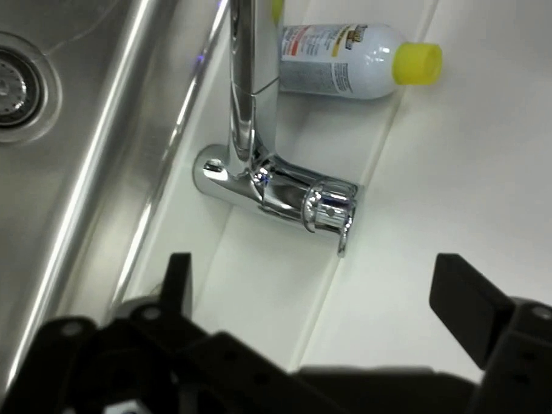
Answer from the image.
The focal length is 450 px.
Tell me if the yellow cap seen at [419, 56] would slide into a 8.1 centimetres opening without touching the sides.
Yes.
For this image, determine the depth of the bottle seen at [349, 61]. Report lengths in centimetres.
Depth: 39.4 centimetres.
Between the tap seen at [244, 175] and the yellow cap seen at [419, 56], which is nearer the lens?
The yellow cap sits closer.
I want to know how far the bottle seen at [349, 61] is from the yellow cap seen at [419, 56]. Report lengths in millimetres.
Close to 58 millimetres.
